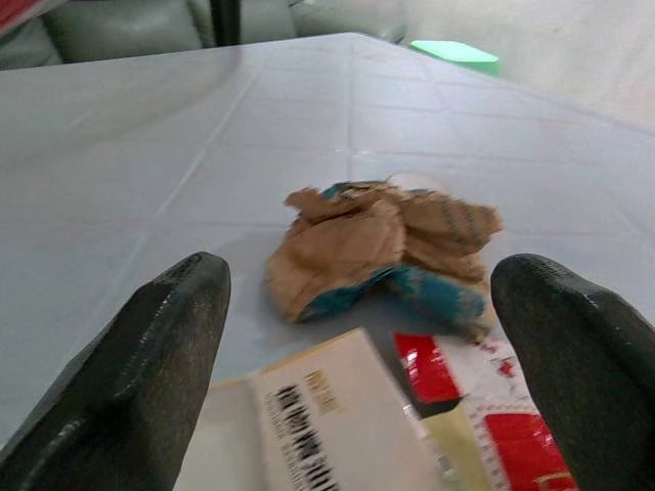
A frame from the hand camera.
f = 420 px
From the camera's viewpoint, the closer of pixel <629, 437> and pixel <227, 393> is pixel <629, 437>.
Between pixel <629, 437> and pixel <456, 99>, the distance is 46 centimeters.
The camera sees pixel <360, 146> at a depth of 33 centimeters.
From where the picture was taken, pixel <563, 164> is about 36 centimeters away.
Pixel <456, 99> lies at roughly 47 centimeters from the camera.
